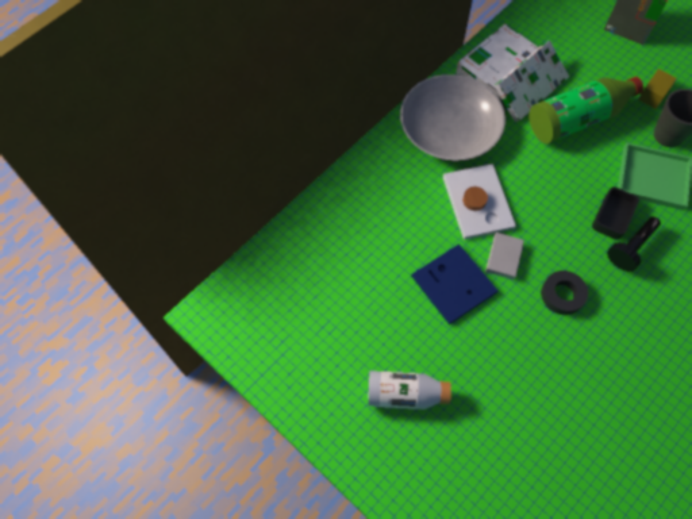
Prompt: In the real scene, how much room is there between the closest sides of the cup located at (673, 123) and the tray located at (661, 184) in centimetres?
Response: 1.8 centimeters

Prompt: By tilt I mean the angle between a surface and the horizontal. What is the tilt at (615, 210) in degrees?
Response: 0 deg

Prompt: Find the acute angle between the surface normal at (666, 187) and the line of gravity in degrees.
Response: 0 deg

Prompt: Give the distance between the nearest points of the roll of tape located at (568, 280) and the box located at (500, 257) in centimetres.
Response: 4.2 centimeters

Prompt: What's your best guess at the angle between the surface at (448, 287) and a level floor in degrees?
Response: 0 deg

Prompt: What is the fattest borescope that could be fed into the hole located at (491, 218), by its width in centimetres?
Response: 2.1 centimeters

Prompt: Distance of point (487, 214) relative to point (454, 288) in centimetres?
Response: 13.8 centimeters

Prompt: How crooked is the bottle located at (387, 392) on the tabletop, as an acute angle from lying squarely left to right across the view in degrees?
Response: 3 deg

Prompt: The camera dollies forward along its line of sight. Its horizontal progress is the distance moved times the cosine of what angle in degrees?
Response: 65 deg

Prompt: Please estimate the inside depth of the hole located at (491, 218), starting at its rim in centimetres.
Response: 0.7 centimeters

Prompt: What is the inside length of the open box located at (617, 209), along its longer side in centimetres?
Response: 6.9 centimeters

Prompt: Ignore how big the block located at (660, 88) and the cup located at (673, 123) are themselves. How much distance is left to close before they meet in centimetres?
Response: 2.6 centimeters

